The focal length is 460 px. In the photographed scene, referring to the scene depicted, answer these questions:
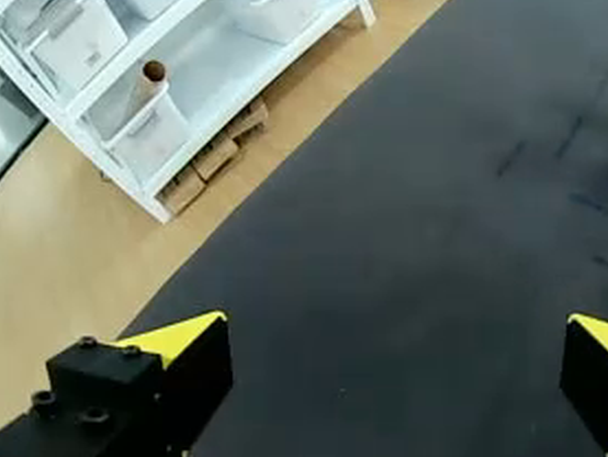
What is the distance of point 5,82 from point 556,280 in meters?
3.043

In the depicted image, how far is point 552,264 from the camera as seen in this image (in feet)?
0.913

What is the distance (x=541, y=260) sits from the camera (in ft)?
0.930

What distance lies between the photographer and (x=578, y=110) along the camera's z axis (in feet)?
1.055

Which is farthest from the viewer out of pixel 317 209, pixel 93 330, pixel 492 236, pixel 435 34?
pixel 93 330

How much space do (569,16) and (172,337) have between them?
46.6 cm

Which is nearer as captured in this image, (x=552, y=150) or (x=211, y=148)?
(x=552, y=150)

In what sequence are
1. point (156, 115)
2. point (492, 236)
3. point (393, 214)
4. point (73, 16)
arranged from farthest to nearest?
point (156, 115) → point (73, 16) → point (393, 214) → point (492, 236)

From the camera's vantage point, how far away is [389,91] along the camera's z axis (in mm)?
428

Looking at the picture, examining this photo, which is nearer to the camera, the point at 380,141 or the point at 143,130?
the point at 380,141

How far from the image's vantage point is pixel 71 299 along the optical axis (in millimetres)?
1634

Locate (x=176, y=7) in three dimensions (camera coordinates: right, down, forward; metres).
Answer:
(-0.404, -0.629, 1.228)

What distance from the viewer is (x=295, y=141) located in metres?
1.509

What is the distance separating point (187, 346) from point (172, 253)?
4.834 ft

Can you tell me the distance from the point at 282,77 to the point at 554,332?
1613 mm

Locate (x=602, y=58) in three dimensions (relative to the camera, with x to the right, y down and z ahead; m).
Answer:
(0.268, -0.149, 0.333)

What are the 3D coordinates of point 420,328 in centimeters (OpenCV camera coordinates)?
(7.6, 6.9, 30.2)

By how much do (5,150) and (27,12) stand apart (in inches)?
62.15

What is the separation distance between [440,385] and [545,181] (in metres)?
0.168

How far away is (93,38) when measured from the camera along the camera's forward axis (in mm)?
1155

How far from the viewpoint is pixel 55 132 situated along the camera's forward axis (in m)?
2.460

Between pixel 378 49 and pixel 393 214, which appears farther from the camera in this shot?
pixel 378 49

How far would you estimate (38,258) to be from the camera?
1879 mm
